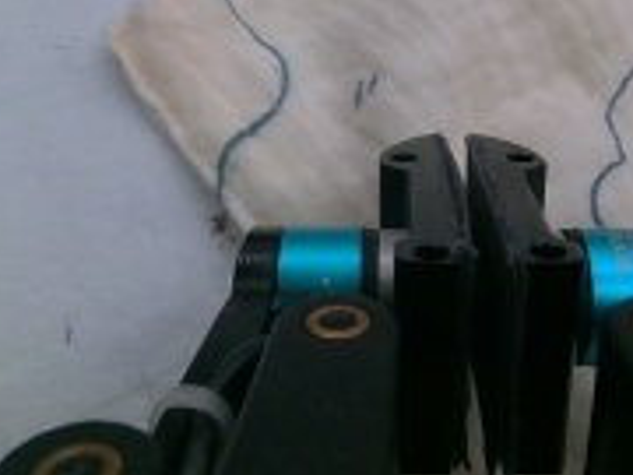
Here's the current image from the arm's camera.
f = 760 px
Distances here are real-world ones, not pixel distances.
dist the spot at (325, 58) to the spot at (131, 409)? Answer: Best guess: 6.7 centimeters.
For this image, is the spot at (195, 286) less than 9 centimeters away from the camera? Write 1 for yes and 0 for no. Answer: 0
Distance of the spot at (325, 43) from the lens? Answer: It's 13.6 centimeters away.
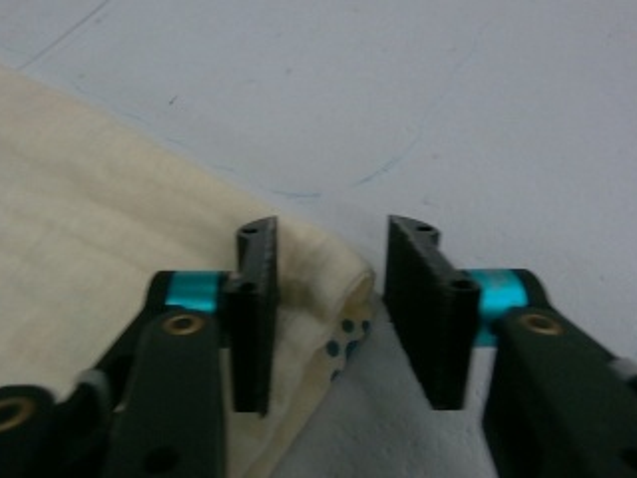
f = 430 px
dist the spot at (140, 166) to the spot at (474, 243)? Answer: Best guess: 9.2 centimeters.
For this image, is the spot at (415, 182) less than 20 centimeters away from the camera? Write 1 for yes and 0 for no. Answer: 1
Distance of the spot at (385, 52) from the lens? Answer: It's 14.8 centimeters away.
